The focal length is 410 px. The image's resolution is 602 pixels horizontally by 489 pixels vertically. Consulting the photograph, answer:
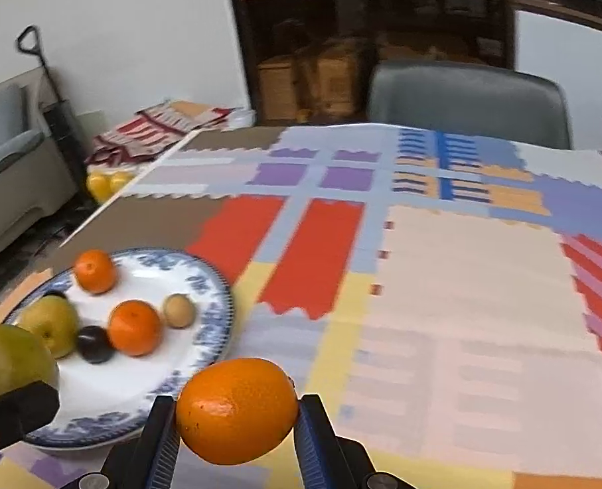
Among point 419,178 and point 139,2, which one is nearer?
point 419,178

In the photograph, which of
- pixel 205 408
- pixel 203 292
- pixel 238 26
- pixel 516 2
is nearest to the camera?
pixel 205 408

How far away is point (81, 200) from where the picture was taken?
81.16 inches

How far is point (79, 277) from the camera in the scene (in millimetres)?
322

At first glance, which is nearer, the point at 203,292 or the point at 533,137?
the point at 203,292

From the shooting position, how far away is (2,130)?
1699 millimetres

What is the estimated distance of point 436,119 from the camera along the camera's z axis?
654 mm

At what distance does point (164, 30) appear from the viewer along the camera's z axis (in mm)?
1513

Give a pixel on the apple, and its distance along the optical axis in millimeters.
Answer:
[6, 365], 127 millimeters

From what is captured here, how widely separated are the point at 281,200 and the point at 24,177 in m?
1.80

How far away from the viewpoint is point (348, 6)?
3.819 feet

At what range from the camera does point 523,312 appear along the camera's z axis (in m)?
0.29

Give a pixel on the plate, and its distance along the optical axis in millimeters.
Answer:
[214, 332], 279 millimeters

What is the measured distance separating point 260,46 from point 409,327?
49.44 inches

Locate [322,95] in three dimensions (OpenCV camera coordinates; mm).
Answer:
(88, -515, 1357)

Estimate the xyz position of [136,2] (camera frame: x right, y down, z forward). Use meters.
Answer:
(-0.652, -1.080, 1.449)

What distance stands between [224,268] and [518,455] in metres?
0.28

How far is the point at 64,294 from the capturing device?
0.33m

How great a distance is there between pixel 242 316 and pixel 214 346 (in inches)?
1.81
